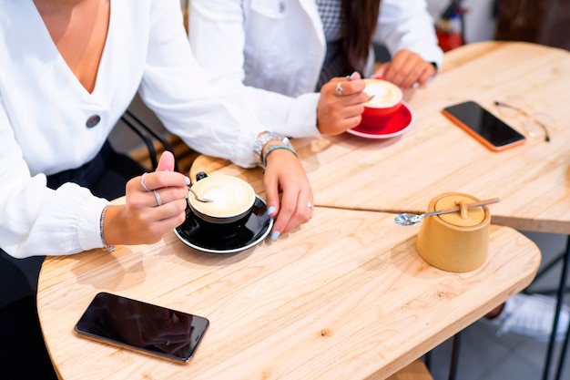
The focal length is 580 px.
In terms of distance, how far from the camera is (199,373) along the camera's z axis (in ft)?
3.14

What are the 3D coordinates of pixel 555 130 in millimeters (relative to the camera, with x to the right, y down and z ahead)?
(712, -156, 1525)

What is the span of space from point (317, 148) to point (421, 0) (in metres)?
0.86

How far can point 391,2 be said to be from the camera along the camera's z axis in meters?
1.94

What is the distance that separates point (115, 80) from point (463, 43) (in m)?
2.48

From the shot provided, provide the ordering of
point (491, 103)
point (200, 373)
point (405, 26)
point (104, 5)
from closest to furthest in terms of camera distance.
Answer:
point (200, 373), point (104, 5), point (491, 103), point (405, 26)

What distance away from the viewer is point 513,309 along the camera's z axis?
83.3 inches

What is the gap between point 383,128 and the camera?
1521mm

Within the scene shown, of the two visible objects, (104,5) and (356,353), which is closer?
(356,353)

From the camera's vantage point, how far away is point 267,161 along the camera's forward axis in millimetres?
1346

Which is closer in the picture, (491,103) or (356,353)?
(356,353)

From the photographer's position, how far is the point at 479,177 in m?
1.37

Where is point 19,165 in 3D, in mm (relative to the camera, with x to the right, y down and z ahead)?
(-537, -50, 1175)

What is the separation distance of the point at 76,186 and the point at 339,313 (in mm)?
574

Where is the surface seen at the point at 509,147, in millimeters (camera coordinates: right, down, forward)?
(565, -108, 1462)

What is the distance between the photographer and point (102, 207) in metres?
1.14

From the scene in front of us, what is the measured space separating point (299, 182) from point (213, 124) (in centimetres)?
30

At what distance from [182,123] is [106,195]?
0.99ft

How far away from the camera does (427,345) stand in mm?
1024

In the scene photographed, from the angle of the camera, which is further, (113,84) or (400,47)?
(400,47)

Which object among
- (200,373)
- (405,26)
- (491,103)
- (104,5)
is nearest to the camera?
(200,373)

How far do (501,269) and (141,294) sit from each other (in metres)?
0.70

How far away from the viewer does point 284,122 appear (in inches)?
58.7
